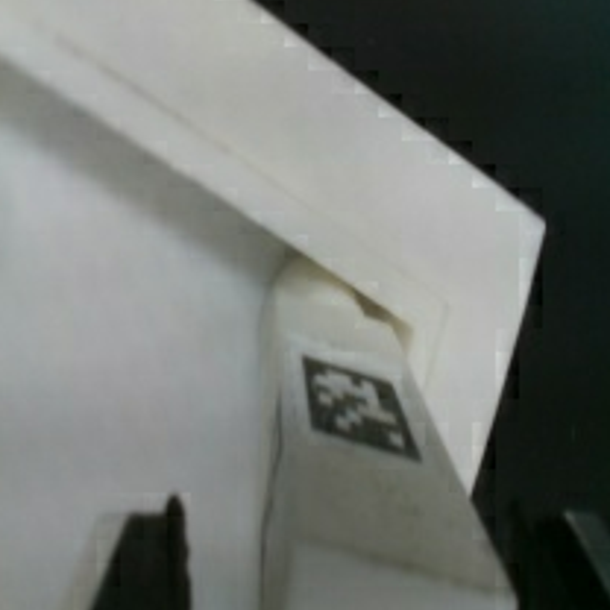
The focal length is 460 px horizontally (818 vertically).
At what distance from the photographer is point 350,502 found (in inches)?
2.54

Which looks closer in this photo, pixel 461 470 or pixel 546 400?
pixel 461 470

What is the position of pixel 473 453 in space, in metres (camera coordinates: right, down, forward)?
(0.046, 0.023, 0.127)

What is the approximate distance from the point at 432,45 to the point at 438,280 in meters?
0.044

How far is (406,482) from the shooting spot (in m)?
0.068

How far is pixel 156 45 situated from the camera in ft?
0.343

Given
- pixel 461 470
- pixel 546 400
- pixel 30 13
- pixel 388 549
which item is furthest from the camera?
pixel 546 400

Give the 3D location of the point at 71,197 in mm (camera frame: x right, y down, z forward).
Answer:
(-67, -17, 134)

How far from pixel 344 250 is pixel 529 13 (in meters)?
0.075

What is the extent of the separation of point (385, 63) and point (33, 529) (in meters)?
0.137

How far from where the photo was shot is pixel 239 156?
110mm

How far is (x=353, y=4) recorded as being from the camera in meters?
0.134

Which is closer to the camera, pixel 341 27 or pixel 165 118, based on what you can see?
pixel 165 118

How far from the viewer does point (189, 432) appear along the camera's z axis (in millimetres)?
149

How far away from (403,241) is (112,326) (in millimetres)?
87

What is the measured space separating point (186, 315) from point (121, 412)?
27mm

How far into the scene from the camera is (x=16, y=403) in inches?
5.61

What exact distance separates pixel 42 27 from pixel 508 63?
0.126m

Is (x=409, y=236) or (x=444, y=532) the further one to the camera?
(x=409, y=236)

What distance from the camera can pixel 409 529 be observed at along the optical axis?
0.062 metres

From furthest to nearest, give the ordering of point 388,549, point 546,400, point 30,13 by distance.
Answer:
point 546,400, point 30,13, point 388,549

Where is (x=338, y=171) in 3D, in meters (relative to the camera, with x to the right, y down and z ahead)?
(0.008, -0.018, 0.113)

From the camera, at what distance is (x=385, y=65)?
0.138 metres
